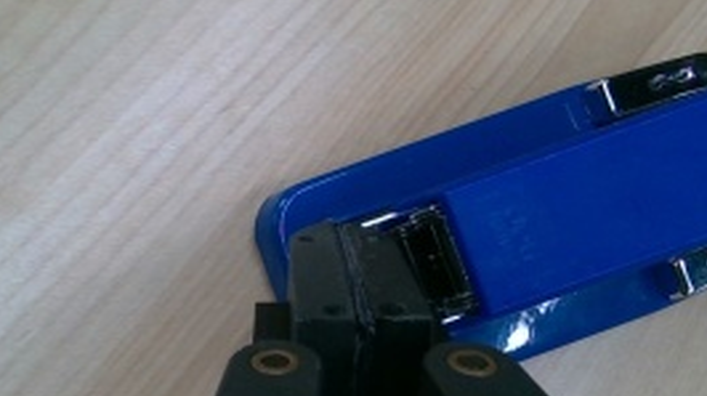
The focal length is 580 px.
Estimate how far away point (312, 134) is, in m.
0.130
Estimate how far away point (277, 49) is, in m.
0.131
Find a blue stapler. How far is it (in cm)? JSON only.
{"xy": [591, 203], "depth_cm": 9.7}
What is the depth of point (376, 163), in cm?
11.2
